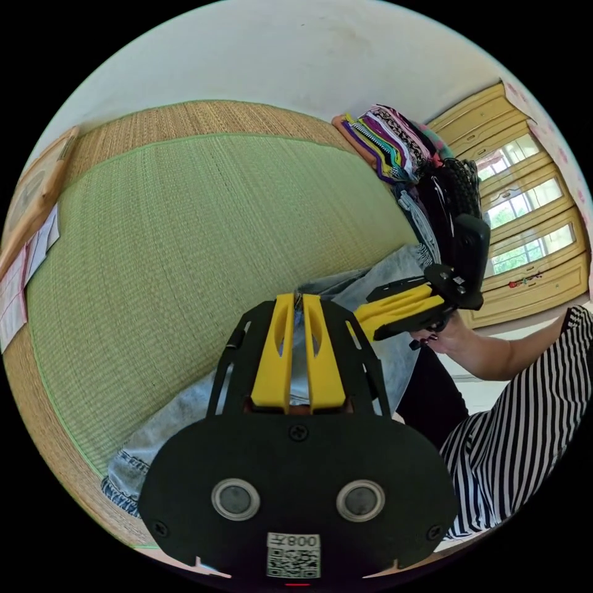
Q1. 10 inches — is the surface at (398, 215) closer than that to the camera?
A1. no

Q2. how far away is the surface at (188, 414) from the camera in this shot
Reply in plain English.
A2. It's about 7.0 inches away.

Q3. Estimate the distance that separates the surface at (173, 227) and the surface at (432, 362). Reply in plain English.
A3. It's about 33.0 inches.

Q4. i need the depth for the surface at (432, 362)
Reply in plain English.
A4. It's 19.8 inches away.

